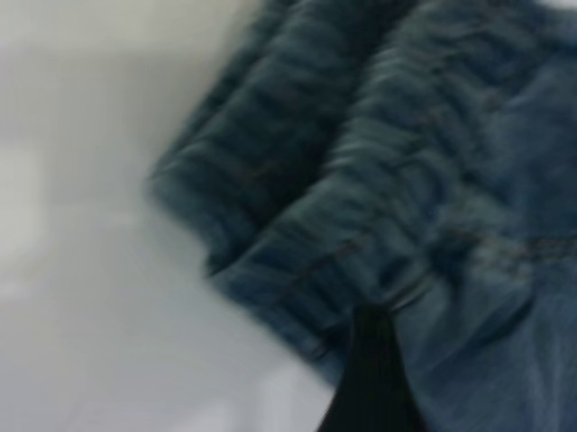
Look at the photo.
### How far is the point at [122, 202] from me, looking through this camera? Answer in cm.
Close to 20.6cm.

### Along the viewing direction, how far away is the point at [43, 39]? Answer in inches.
Looks like 7.6in.

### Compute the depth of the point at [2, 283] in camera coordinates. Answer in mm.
195mm.

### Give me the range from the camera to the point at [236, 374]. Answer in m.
The point at [236, 374] sits about 0.225m away.

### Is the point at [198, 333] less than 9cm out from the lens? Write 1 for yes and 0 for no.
0

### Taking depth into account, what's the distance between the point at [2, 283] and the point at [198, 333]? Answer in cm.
roughly 7.2cm

